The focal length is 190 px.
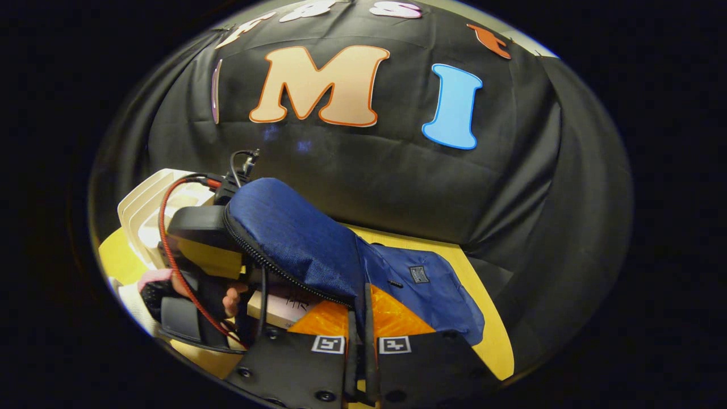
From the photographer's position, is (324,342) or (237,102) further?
(237,102)

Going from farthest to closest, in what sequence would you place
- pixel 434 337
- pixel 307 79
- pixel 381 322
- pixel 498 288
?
pixel 498 288, pixel 307 79, pixel 381 322, pixel 434 337

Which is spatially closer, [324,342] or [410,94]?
[324,342]

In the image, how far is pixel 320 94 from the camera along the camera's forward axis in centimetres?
37.7

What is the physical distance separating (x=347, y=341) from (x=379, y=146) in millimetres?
468

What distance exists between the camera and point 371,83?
362 mm

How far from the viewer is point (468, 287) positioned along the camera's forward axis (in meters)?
0.378

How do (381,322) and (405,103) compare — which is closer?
(381,322)

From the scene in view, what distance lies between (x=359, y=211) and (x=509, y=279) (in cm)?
72.8

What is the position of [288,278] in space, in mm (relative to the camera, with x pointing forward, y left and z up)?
(97, 47, -47)

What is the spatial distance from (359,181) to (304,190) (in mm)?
178

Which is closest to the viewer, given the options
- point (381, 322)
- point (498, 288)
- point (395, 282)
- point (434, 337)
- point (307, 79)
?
point (434, 337)

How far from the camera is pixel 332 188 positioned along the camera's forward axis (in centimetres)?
52.8

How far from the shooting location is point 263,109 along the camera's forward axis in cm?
39.7

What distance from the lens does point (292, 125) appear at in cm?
43.7

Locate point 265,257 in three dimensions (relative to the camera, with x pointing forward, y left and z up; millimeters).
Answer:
(93, 59, -32)

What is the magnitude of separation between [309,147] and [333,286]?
0.466 metres

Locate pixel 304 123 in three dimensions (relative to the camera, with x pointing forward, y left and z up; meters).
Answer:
(0.432, 0.168, 0.270)

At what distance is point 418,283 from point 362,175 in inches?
13.58

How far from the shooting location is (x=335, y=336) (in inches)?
2.70

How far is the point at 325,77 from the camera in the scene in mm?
351

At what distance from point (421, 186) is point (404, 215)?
114mm

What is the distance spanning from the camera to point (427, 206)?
1.713 ft
